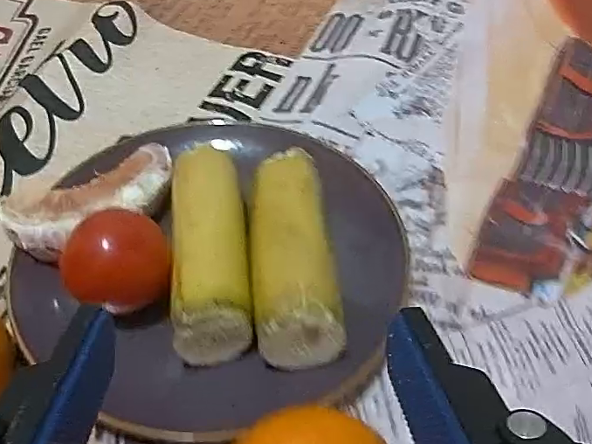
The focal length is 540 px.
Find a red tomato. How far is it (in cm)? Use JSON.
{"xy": [114, 264], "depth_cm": 22.0}
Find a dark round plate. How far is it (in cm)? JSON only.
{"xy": [158, 398], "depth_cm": 20.6}
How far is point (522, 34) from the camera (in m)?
0.366
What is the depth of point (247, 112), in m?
0.355
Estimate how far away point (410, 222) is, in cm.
27.3
